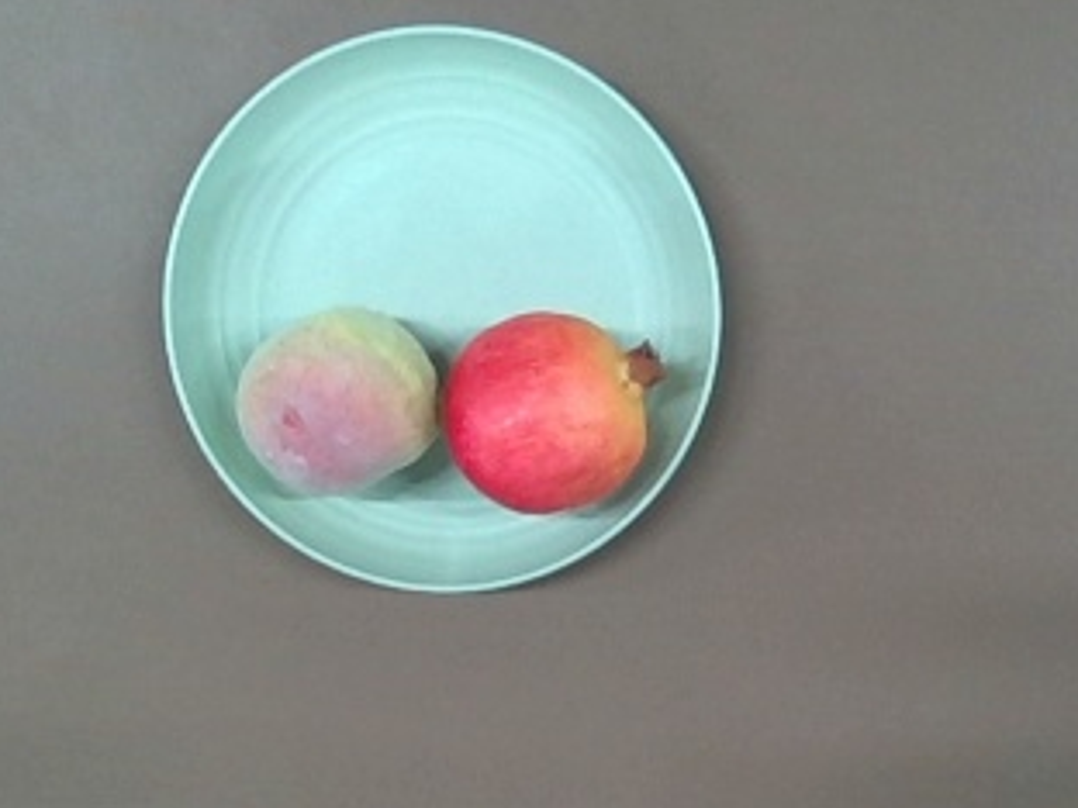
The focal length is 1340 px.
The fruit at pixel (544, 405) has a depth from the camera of 19 inches.
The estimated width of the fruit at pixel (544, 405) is 3 inches.
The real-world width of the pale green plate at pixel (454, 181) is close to 9 inches.
